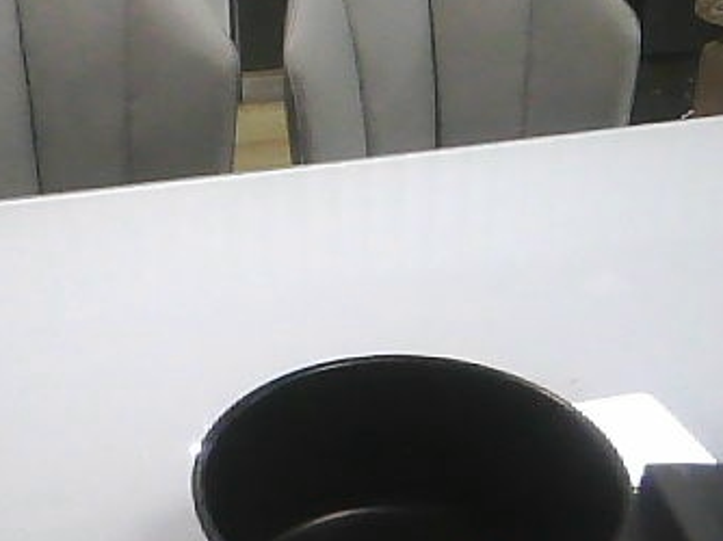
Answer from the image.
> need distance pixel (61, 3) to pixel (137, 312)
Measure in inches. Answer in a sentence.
I'd say 29in.
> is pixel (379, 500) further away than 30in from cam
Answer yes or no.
no
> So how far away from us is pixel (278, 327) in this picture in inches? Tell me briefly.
Around 27in.
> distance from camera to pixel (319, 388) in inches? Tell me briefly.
19in or so.
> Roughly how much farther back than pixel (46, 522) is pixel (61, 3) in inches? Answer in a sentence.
Depth difference is 31in.
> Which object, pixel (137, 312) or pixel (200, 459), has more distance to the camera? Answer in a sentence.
It would be pixel (137, 312).
